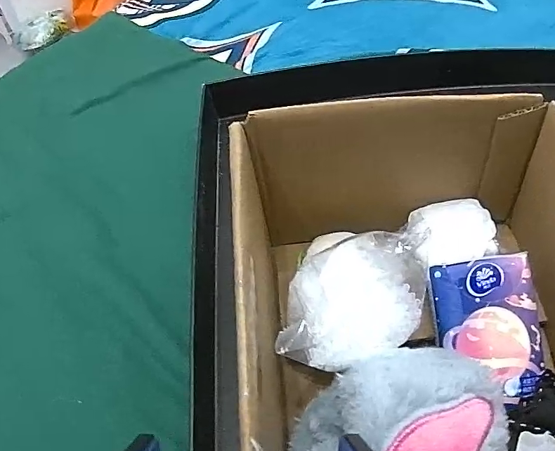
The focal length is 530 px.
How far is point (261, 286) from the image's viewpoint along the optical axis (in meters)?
0.218

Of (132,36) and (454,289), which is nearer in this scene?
(454,289)

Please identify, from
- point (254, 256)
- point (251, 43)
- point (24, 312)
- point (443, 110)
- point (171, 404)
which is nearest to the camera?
point (254, 256)

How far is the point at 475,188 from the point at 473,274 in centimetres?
6.3

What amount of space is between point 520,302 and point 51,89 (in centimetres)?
46.3

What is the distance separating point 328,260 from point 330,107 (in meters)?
0.073

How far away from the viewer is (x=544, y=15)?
45.7 cm

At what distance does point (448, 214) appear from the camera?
10.48 inches

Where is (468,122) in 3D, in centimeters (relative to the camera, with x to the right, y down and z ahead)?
(9.5, -5.4, 24.7)

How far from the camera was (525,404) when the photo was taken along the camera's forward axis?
0.209 m

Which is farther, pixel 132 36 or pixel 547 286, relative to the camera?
pixel 132 36

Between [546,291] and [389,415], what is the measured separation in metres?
0.146

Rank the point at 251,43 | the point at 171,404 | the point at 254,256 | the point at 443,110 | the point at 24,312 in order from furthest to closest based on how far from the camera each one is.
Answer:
the point at 251,43
the point at 24,312
the point at 171,404
the point at 443,110
the point at 254,256

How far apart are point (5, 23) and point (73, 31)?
39.3 centimetres

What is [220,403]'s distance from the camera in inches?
10.18

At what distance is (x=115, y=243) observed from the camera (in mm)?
348

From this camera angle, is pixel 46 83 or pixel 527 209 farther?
pixel 46 83

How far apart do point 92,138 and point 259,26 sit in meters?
0.196

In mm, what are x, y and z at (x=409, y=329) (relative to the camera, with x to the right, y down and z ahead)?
(53, 40, 202)

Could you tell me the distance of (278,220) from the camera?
0.948ft

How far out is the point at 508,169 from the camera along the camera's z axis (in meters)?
0.267

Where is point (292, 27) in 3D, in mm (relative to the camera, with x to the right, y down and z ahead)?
(16, -193, 484)

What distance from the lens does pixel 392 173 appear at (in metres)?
0.267
